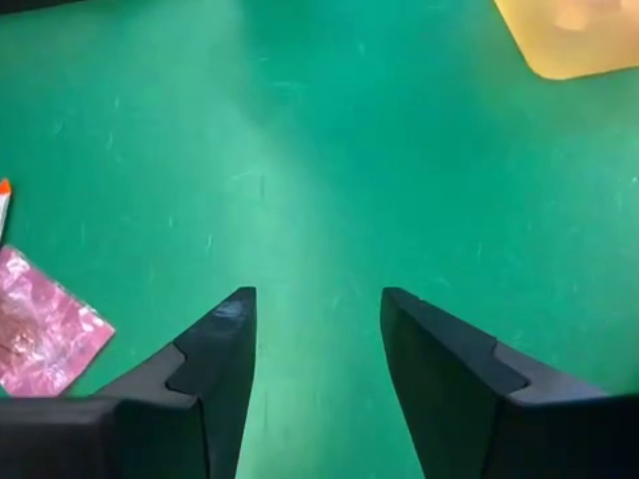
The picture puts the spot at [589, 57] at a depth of 12 inches.
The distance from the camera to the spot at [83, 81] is 14 inches.
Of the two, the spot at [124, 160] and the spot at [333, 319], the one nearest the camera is the spot at [333, 319].
